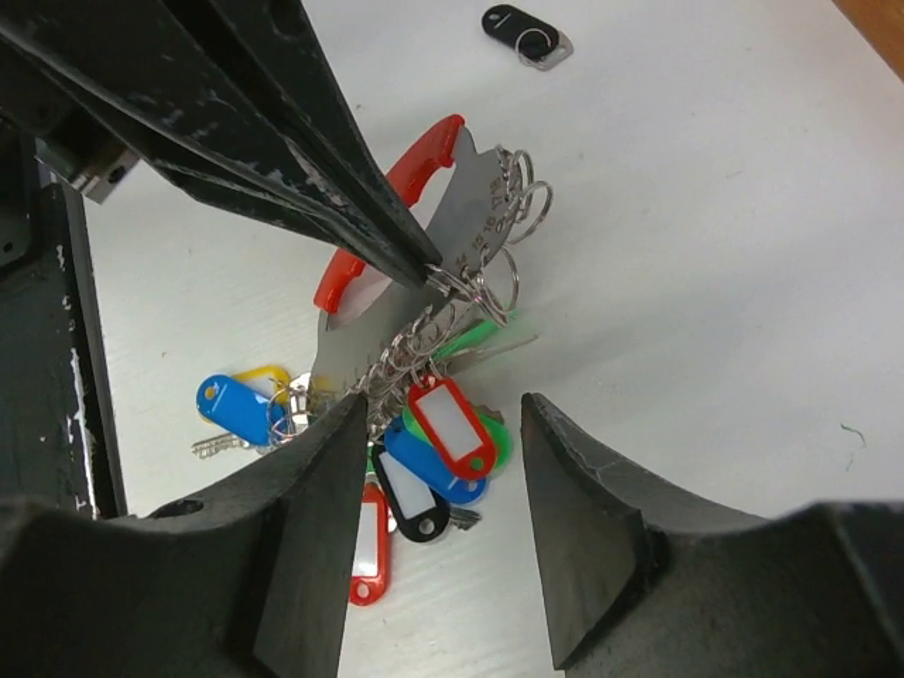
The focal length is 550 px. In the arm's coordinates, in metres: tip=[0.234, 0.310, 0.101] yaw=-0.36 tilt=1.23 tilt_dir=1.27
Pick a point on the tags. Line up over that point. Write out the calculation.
Tags: pixel (445, 417)
Where the gripper would land: (478, 446)
Offset right in the image ≈ -0.013 m
Offset up in the image ≈ 0.011 m
Image right, in the arm's axes = (cos(yaw), sin(yaw)) = (cos(-0.36), sin(-0.36)) = (0.936, -0.352)
Image up, in the arm's axes = (-sin(yaw), cos(yaw)) = (0.352, 0.936)
Move = offset right × image right + offset up × image up = -0.013 × (0.936, -0.352) + 0.011 × (0.352, 0.936) = (-0.008, 0.015) m
Goal = tip + move = (0.234, 0.310) + (-0.008, 0.015) = (0.226, 0.325) m
Length of the move = √((-0.008)² + 0.015²) = 0.017 m
Lined up to begin with (within 0.02 m)? 0.017 < 0.02, so yes
